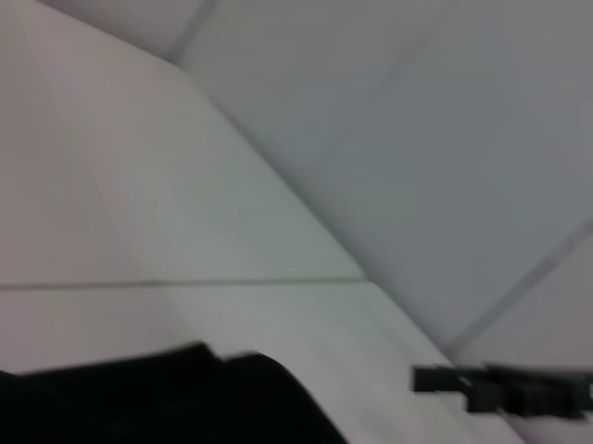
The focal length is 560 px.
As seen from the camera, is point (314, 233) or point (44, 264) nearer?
point (44, 264)

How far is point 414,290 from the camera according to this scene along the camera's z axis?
2.960 feet

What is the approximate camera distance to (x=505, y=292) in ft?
2.730

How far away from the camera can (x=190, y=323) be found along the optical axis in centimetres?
46.4

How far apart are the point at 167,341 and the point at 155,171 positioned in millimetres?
266

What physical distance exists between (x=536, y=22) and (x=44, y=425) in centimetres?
82.3

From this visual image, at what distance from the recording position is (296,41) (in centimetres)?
103.3

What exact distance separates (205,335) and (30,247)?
0.150 m

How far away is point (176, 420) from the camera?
35.9cm

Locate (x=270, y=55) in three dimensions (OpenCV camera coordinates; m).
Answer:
(-0.038, -0.318, 1.059)

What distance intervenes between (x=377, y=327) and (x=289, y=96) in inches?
19.45

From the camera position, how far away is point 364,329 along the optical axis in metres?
0.697

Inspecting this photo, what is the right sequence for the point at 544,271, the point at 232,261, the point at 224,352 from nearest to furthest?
1. the point at 224,352
2. the point at 232,261
3. the point at 544,271

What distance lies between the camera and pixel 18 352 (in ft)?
1.081

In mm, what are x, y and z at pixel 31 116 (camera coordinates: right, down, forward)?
(-248, -105, 545)

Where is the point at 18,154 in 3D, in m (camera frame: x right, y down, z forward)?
(-0.230, -0.061, 0.482)

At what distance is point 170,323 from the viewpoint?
446 mm

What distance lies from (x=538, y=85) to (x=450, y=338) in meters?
0.395

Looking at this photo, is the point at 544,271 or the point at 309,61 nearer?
the point at 544,271

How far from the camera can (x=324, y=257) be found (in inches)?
31.43

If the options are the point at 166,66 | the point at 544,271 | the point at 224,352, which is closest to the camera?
the point at 224,352

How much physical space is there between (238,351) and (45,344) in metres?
0.172

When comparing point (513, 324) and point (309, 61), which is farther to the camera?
point (309, 61)
